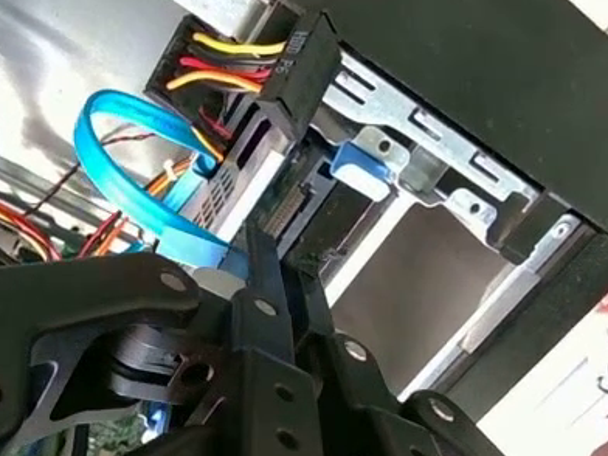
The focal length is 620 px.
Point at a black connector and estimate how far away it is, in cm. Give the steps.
Pixel: (289, 67)
Edge pixels: (274, 126), (330, 24)
Span in pixels = sqrt((330 - 274)^2 + (126 - 24)^2) = 116 px
True span: about 2.6 cm
Distance from the camera = focal length * true span / span in pixels = 620 * 2.6 / 116 = 13.9 cm
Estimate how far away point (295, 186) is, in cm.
18.4
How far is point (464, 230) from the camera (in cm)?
24.4
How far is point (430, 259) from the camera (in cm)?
25.9
